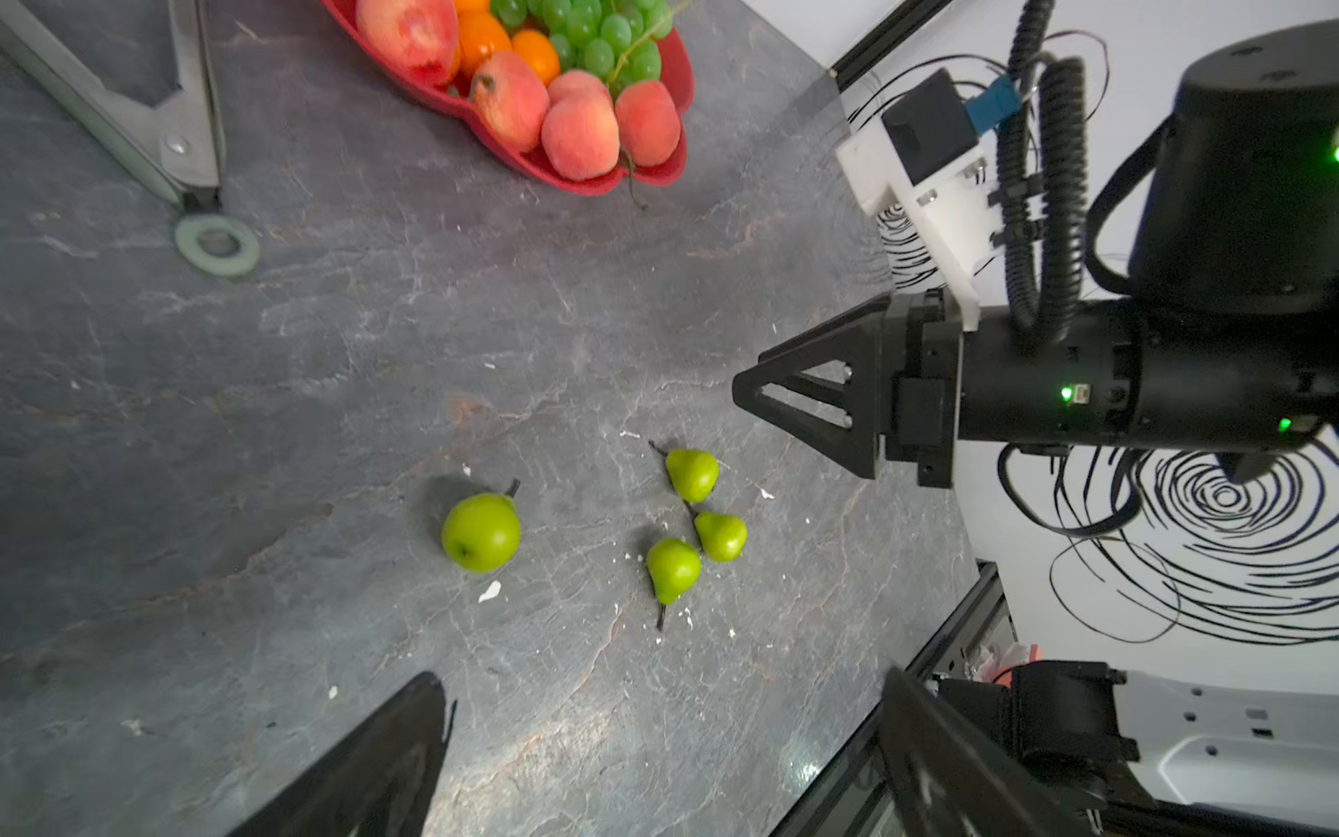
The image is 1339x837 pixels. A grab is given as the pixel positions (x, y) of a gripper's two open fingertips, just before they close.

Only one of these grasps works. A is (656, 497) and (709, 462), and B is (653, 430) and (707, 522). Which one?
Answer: A

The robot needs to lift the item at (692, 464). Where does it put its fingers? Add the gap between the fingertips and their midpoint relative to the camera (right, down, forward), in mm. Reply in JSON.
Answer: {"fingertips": [[671, 434], [690, 520]], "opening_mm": 54, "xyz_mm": [10, 32, 304]}

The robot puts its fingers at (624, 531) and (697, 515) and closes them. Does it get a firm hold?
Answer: No

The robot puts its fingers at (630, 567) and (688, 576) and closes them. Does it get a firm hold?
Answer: Yes

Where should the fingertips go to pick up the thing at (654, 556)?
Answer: [[656, 517], [663, 628]]

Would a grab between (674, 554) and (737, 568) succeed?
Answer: No

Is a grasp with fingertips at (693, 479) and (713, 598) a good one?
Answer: No

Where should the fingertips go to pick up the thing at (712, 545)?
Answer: [[705, 497], [714, 578]]

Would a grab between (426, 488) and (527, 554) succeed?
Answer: Yes

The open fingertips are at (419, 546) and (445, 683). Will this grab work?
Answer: No

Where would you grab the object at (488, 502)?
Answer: [[462, 474], [483, 598]]

